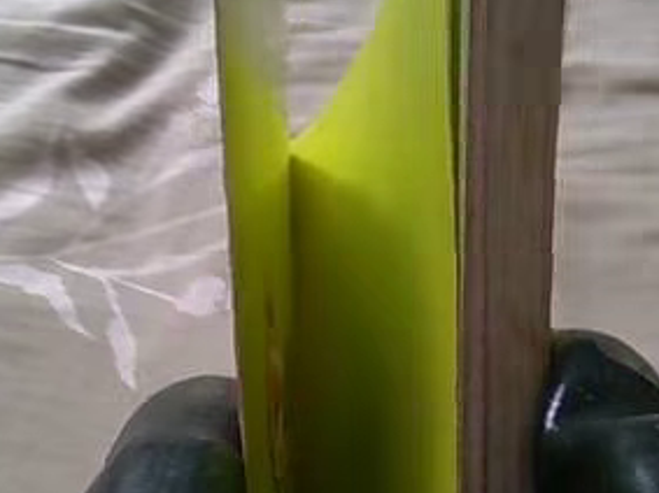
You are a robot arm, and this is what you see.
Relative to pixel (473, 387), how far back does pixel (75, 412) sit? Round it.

15cm behind.

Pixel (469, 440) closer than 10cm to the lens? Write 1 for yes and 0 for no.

1

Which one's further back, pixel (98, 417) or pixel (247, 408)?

Looks like pixel (98, 417).

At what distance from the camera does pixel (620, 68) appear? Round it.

28cm.

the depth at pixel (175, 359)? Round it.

24cm or so.

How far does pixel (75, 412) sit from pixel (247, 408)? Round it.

I get 15cm.

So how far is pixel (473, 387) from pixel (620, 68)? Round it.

About 23cm apart.

